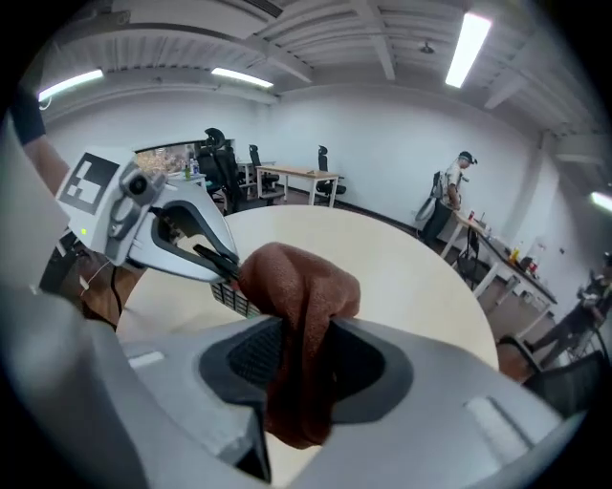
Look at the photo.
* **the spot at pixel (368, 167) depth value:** 101.0 inches.
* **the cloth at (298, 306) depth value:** 3.8 inches.
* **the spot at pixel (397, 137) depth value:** 79.0 inches.
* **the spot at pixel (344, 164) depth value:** 110.9 inches.
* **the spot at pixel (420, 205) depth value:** 89.5 inches.
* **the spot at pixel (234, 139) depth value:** 127.0 inches.
